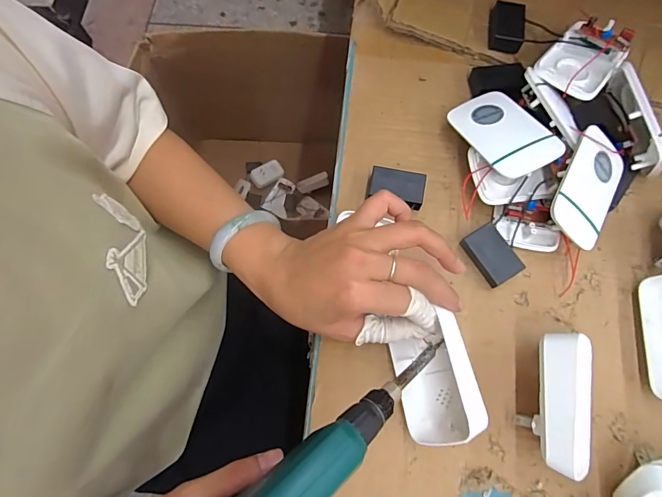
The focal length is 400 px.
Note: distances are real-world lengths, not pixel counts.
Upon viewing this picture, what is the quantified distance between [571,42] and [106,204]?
40.5cm

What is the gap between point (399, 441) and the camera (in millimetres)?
307

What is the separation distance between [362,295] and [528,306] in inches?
6.69

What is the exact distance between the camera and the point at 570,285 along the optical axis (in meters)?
0.336

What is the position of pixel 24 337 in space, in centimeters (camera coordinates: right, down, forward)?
(-14.2, 4.1, 18.9)

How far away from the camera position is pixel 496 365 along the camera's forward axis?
0.321 m

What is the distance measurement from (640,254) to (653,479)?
180mm

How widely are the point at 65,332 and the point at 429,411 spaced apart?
24.8 cm

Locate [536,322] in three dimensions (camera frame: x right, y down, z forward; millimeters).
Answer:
(171, 61, 330)

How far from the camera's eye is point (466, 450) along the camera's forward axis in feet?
1.003

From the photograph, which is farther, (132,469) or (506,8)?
(506,8)

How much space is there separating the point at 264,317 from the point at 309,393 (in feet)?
0.626

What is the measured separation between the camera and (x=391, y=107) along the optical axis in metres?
0.392

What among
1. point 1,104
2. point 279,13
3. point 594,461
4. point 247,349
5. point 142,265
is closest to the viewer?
point 1,104

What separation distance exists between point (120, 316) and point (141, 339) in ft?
0.117

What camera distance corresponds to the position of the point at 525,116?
13.38 inches

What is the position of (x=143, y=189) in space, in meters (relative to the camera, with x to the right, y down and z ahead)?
(-0.151, -0.047, 0.326)

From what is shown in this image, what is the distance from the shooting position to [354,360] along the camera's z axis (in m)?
0.327

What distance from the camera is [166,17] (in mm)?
1414

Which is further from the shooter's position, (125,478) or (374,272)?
(125,478)

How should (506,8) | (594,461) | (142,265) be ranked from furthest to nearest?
(506,8)
(594,461)
(142,265)

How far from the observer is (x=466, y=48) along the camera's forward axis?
398mm

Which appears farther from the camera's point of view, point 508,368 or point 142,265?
point 508,368
